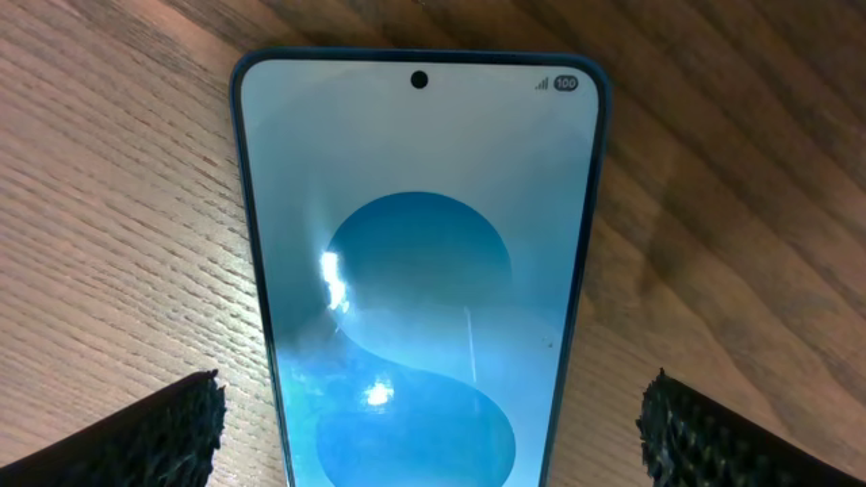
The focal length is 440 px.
(1) Tell me how to nudge the arm so it's aiming right at the phone. Report lengths in millimetres. Use a full sentence.
Solution: The planar move that aligns the end effector with the phone is 2 mm to the left and 22 mm up.
(2) Along the gripper's pointing direction, how far is the fingertip plane from the phone? Report lengths in millimetres. Use a full sentence.
Solution: The approach depth from the fingertips to the phone is about 17 mm.
